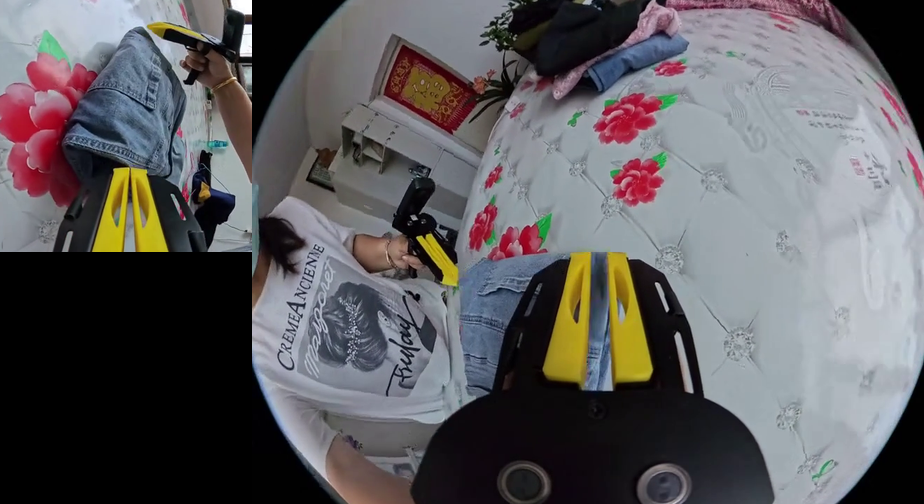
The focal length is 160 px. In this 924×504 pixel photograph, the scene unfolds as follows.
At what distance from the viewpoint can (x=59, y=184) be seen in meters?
0.19

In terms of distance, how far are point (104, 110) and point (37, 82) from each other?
90mm

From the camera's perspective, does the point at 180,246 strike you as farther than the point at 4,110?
No

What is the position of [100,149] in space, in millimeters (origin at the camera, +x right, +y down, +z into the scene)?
(-27, 23, 169)

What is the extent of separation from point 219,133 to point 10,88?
2.17 metres

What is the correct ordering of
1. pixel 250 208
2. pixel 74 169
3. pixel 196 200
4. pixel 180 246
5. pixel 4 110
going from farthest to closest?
pixel 250 208 > pixel 196 200 > pixel 74 169 > pixel 4 110 > pixel 180 246

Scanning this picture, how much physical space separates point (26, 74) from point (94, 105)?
90 mm

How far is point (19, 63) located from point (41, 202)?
0.533 feet

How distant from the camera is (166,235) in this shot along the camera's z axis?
62mm

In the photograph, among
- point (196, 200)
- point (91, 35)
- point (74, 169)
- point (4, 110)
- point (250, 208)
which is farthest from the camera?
point (250, 208)

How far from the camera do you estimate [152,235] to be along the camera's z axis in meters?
0.06

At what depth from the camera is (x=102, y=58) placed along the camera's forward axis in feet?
0.95

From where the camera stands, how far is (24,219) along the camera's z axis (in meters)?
0.14

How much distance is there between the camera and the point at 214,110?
208.6cm

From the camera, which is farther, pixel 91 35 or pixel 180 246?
pixel 91 35

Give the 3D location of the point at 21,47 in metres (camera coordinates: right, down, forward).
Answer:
(-0.121, -0.099, 0.166)

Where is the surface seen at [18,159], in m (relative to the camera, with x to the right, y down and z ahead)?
(-0.116, 0.029, 0.153)

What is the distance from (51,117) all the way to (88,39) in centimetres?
15.4

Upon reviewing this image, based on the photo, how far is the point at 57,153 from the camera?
0.20 m

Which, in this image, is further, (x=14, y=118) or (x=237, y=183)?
(x=237, y=183)

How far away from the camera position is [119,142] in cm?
18.6

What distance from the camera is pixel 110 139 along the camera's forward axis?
183 millimetres

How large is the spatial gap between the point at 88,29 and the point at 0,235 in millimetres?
318
